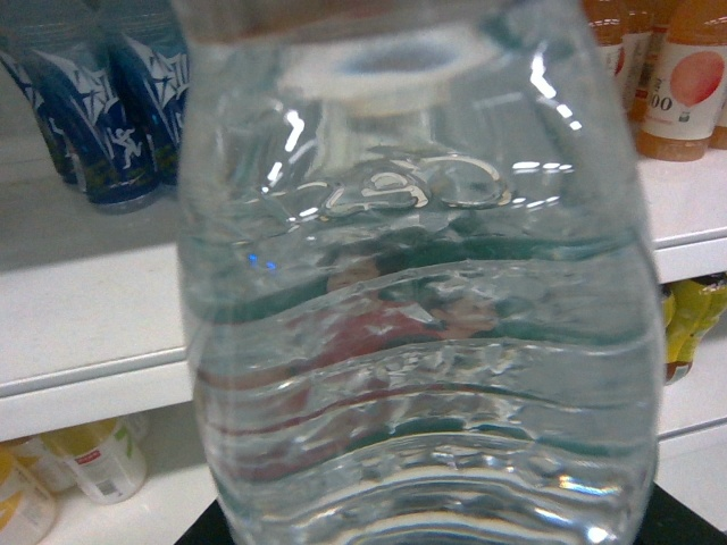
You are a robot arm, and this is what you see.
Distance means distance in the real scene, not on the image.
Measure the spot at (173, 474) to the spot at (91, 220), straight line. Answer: 313 mm
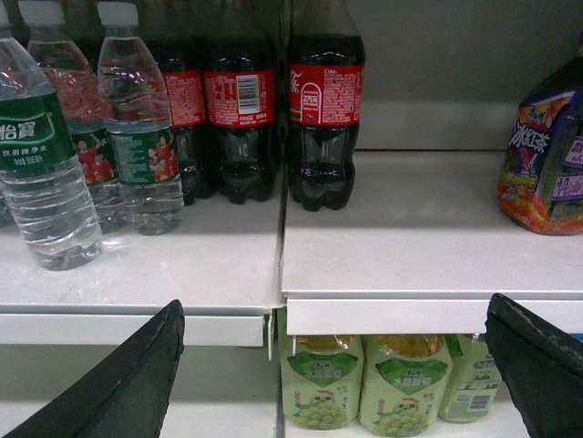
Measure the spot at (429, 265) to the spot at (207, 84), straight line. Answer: 302 mm
